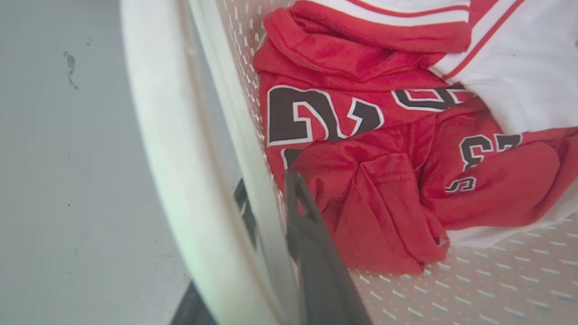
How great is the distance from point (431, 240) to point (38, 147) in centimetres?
31.0

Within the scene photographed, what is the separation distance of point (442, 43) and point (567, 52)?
0.090m

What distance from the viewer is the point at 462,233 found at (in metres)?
0.193

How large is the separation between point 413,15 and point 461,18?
2.9cm

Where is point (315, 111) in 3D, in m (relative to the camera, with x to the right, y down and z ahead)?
(0.017, -0.034, 0.188)

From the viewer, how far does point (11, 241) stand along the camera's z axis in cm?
22.2

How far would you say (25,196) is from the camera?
0.730ft

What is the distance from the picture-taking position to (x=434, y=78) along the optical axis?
7.62 inches

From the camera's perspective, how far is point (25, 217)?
0.223 m

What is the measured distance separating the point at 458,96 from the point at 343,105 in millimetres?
81

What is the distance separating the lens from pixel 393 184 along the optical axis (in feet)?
0.607

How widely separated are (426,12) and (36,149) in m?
0.315

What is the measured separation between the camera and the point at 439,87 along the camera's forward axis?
0.639 feet

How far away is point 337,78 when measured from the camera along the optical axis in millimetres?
188

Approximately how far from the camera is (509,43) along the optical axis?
0.597 feet

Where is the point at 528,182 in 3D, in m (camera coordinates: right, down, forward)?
(0.154, 0.013, 0.179)

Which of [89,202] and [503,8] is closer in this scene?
[503,8]

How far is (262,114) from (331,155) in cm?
5.4

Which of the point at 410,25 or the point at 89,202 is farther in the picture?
the point at 89,202

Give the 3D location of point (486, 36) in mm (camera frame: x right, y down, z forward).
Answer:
(128, -82, 181)
